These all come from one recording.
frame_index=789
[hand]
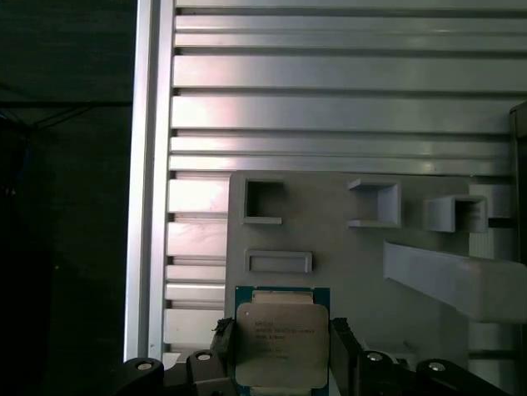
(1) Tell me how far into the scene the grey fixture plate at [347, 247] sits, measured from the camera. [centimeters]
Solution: 29.6 centimeters.
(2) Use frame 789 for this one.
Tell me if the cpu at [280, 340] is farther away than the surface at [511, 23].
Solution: No.
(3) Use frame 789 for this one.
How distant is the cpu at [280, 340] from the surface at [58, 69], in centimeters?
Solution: 139.1 centimeters.
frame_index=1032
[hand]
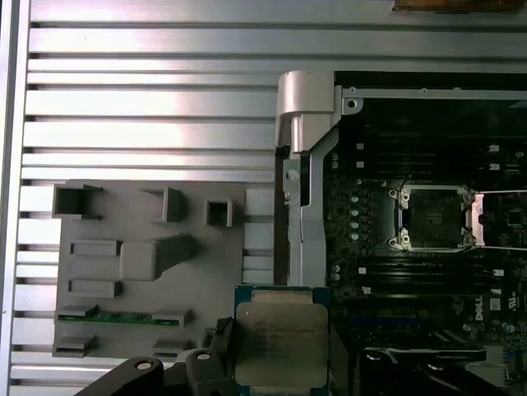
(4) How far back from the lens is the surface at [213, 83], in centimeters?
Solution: 40.6 centimeters.
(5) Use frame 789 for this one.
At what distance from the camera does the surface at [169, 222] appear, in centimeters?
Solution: 30.9 centimeters.
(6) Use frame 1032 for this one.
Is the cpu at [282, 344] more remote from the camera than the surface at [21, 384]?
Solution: No.
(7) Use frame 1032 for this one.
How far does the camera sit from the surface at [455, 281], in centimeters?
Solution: 36.4 centimeters.
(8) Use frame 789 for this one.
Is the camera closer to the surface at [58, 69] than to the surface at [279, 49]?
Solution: No.
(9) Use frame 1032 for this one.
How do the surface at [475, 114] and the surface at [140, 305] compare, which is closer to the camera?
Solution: The surface at [475, 114].
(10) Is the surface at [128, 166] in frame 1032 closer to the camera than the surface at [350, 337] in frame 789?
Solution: No.
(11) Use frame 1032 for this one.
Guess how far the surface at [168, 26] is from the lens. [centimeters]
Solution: 41.2 centimeters.
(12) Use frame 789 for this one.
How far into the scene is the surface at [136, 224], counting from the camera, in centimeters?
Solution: 30.5 centimeters.
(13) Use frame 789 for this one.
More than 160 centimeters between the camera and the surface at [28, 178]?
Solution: No.
